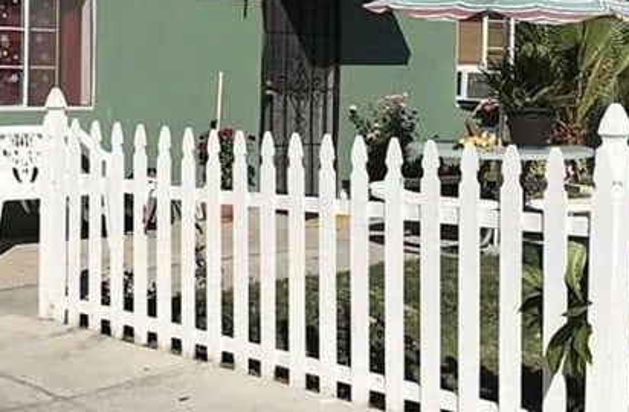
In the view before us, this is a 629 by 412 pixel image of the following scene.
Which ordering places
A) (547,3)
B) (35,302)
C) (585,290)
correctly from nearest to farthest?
1. (585,290)
2. (35,302)
3. (547,3)

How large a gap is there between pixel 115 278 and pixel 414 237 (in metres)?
3.75

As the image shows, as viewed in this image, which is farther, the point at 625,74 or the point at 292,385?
the point at 625,74

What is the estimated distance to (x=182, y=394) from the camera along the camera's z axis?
549 cm

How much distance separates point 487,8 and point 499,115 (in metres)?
3.22

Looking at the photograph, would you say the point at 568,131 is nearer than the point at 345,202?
No

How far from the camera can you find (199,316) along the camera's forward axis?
6529 millimetres

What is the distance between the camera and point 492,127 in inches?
531

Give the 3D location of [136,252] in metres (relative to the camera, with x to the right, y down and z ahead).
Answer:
(-0.92, 0.24, 6.34)

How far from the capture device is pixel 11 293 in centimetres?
765

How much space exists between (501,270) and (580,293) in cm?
30

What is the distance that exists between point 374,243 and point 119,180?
3.44 metres

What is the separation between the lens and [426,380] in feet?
16.6

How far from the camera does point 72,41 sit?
33.0 ft

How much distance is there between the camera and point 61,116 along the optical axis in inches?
268

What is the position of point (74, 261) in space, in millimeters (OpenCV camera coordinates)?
(-1313, 302, 6673)

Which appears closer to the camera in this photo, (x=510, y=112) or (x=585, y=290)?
(x=585, y=290)

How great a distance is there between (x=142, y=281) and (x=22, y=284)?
1.88 metres

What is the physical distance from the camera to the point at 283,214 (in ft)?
34.7

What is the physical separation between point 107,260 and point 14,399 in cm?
300

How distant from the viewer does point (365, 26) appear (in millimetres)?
12326

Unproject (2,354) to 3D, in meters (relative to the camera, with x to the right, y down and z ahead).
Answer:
(-1.56, 0.74, 6.13)

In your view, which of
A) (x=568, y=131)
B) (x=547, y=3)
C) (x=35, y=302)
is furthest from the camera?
(x=568, y=131)
